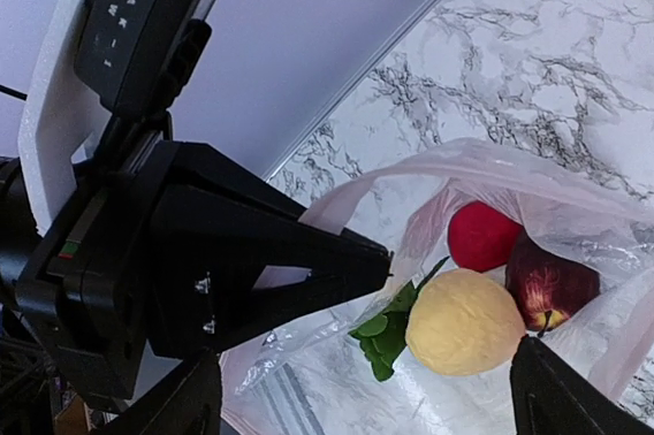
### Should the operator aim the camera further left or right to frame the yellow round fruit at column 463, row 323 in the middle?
Right.

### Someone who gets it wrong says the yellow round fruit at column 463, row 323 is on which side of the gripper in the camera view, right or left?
Left.

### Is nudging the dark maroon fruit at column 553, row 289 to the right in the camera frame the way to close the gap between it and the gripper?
No.

